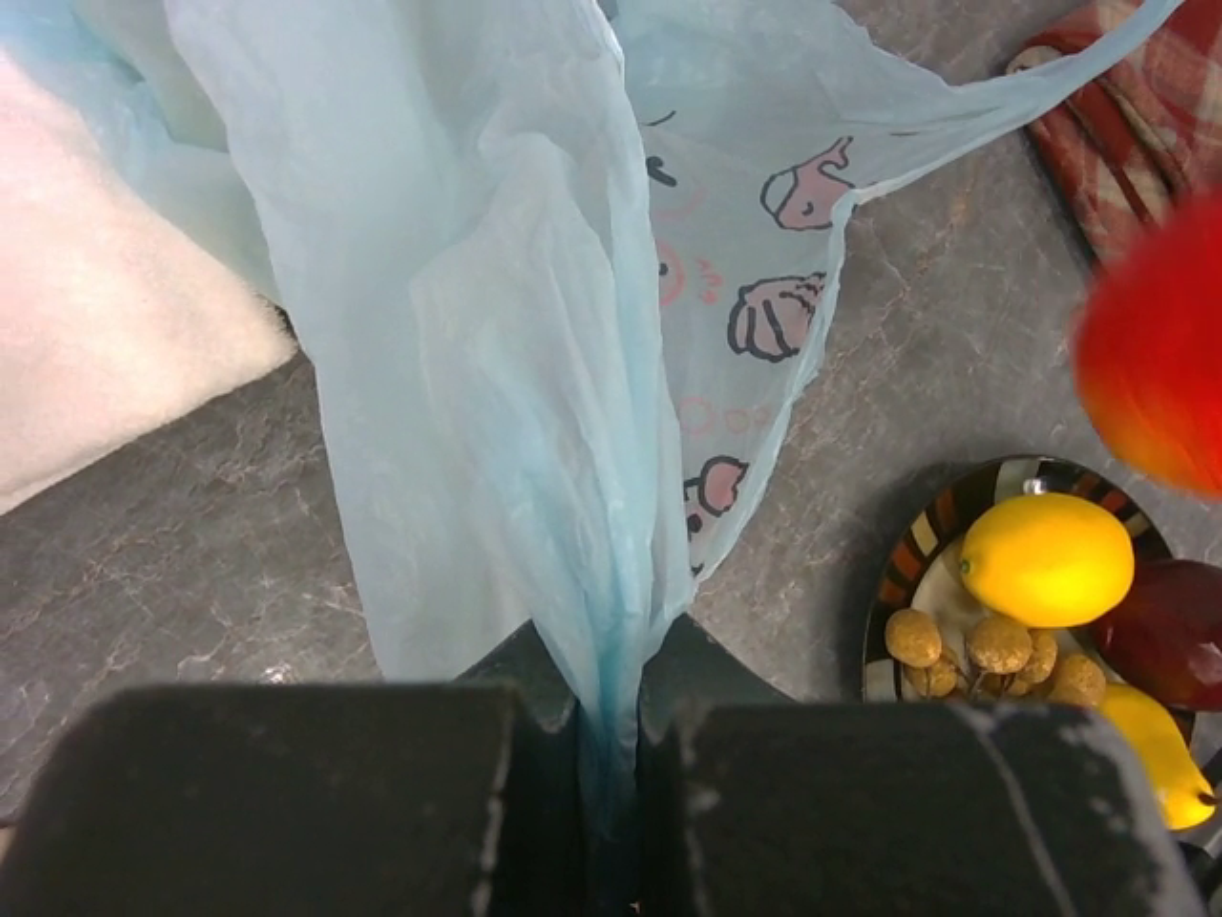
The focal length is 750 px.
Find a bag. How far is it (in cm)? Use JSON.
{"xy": [583, 476], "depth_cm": 10.2}
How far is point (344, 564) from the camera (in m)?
0.319
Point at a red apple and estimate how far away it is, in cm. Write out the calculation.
Pixel: (1159, 639)
Endpoints: (1156, 562), (1156, 698)
Span in the image = 698 - 562 = 136 px
Real span: about 6.9 cm
Depth = focal length * real span / span in the image = 750 * 6.9 / 136 = 38.1 cm
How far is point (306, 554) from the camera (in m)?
0.315
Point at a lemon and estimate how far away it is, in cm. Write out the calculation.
Pixel: (1045, 554)
Endpoints: (963, 560), (1133, 560)
Span in the image = 1133 - 963 = 170 px
Real span: about 8.0 cm
Depth = focal length * real span / span in the image = 750 * 8.0 / 170 = 35.3 cm
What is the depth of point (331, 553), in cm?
31.8
